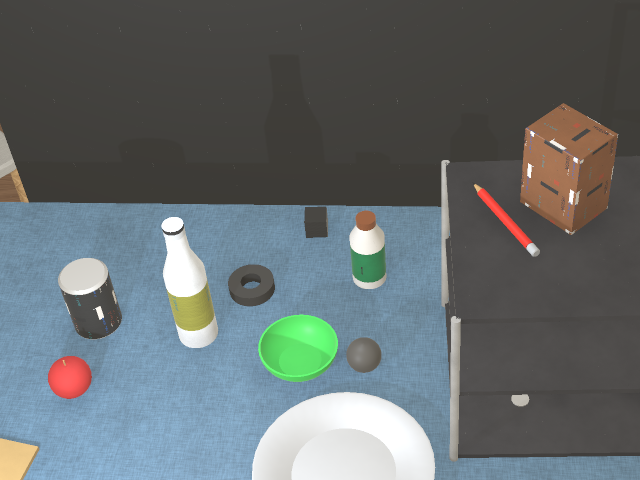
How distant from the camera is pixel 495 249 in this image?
1.357m

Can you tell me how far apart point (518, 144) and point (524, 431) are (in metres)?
0.609

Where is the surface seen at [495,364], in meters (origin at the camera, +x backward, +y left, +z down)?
(-1.408, -0.223, 0.158)

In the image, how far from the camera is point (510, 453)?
147.6 cm

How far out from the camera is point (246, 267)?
68.49 inches

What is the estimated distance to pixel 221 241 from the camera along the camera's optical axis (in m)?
1.812

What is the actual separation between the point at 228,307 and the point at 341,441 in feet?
1.017

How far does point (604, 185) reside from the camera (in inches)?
53.23

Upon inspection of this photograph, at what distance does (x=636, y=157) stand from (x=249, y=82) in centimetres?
70.8

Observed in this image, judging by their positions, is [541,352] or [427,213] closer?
[541,352]

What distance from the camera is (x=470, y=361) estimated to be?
1414mm

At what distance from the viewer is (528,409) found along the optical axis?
152.4 centimetres

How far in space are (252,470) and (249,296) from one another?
311 mm

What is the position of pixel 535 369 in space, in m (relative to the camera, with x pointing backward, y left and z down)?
(-1.398, -0.272, 0.164)

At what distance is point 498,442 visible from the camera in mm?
1490

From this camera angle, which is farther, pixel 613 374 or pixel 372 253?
pixel 372 253

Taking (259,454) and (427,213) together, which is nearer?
(259,454)
